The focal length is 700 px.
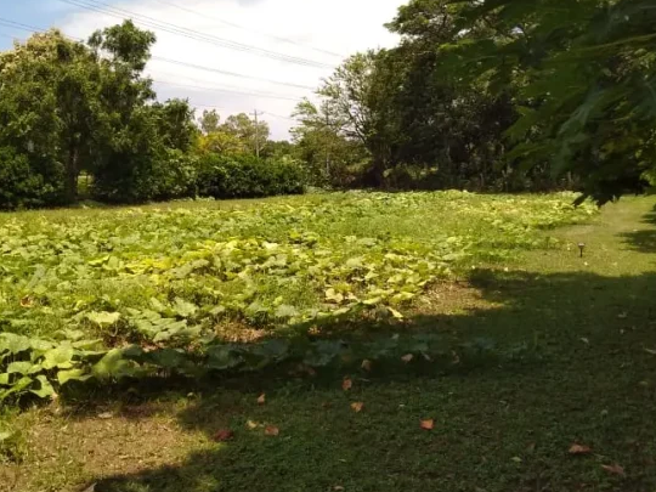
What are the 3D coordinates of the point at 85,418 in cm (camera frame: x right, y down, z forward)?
(-124, 89, 347)

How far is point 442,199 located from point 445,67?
17.9 metres

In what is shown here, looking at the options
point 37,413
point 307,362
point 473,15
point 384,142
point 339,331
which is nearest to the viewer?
point 473,15

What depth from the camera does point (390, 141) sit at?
109 feet

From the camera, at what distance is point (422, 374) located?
420cm

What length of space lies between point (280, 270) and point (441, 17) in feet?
84.1

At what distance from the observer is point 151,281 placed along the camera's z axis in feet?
19.9

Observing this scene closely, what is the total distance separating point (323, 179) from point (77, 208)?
17.7 meters

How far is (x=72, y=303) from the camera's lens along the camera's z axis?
17.2 ft

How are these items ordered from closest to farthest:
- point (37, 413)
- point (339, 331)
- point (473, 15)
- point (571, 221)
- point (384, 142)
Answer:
point (473, 15) → point (37, 413) → point (339, 331) → point (571, 221) → point (384, 142)

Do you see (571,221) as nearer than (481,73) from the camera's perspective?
No

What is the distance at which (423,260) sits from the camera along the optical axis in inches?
300

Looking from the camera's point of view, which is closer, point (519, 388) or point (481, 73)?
point (481, 73)

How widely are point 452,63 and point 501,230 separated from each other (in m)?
9.64

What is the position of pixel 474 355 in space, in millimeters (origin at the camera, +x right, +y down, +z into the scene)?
(892, 673, 4396)

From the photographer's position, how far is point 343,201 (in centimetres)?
1987

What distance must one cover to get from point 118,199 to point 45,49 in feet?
34.6

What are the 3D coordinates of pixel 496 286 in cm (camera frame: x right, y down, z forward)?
(166, 40, 712)

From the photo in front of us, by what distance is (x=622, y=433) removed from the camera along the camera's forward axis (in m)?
3.38

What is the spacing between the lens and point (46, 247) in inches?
319

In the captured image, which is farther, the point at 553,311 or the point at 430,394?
the point at 553,311

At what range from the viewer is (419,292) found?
6.49 m

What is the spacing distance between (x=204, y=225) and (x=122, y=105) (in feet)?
36.5
